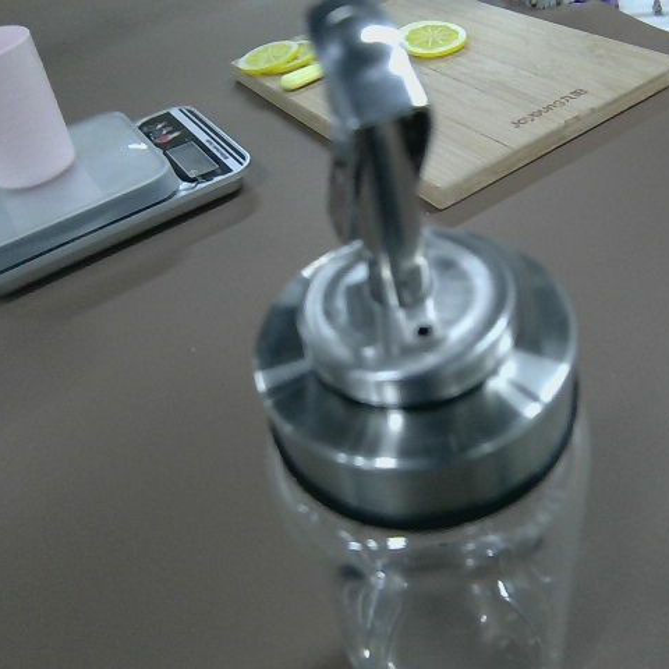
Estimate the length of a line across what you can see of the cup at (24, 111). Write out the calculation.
True size ≈ 9.8 cm
Edges: (24, 27), (24, 187)
Size in pixels = 187 - 27 = 160 px
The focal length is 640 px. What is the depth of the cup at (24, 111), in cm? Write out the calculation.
Distance from the camera = focal length × true size / size in pixels = 640 × 9.8 / 160 = 39.2 cm
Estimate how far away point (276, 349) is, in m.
0.098
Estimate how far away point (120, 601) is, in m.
0.253
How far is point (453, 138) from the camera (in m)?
0.450
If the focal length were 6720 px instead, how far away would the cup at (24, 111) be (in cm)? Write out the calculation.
Distance from the camera = focal length × true size / size in pixels = 6720 × 9.8 / 160 = 411.6 cm
